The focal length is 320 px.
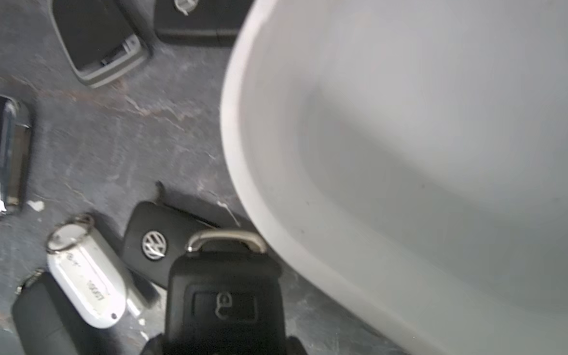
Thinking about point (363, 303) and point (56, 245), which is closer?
point (363, 303)

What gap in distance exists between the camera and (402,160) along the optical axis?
14.7cm

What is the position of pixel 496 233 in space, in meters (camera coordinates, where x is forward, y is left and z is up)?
(0.145, -0.079, -0.020)

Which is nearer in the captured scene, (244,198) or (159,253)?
(244,198)

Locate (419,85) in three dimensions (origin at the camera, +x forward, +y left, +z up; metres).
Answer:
(0.147, -0.054, 0.036)

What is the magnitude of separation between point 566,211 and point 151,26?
195 millimetres

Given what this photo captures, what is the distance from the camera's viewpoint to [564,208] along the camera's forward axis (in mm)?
143

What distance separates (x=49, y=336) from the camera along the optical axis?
0.476ft

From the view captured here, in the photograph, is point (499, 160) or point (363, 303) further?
point (499, 160)

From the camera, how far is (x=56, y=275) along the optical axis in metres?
0.150

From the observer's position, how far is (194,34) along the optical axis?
14.4cm

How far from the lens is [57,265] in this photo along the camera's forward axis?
0.150 meters

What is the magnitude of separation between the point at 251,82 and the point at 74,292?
0.136 meters

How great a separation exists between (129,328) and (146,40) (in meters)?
0.143

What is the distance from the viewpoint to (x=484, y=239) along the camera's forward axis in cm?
14.5

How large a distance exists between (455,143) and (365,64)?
0.047m

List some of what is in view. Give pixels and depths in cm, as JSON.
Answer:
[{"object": "storage box", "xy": [262, 39], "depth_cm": 9.4}, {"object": "car key", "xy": [226, 314], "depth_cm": 8.4}]

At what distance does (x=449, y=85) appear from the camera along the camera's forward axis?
146 mm
